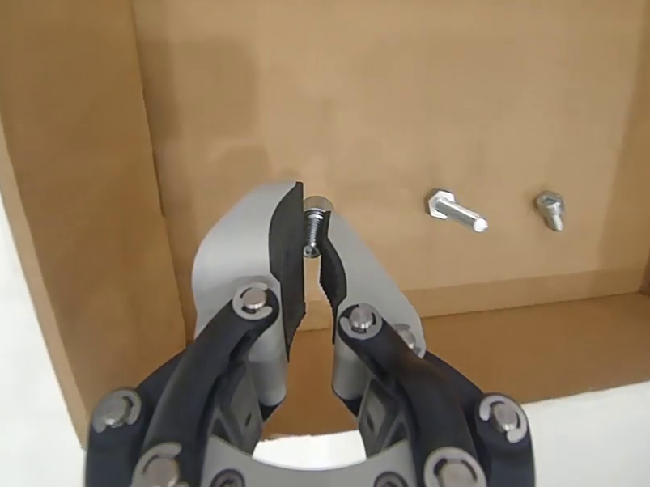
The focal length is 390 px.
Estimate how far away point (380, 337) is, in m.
0.087
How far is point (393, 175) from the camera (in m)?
0.195
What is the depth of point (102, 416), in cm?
7.2
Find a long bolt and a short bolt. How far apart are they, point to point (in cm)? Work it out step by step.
Long bolt: pixel (457, 212), depth: about 18.8 cm
Short bolt: pixel (550, 209), depth: about 20.2 cm
Offset in the image plane: about 5.5 cm
Depth offset = 20.2 - 18.8 = 1.4 cm
Straight-line distance = sqrt(offset in the image plane^2 + depth offset^2) = sqrt(5.5^2 + 1.4^2) = 5.7 cm
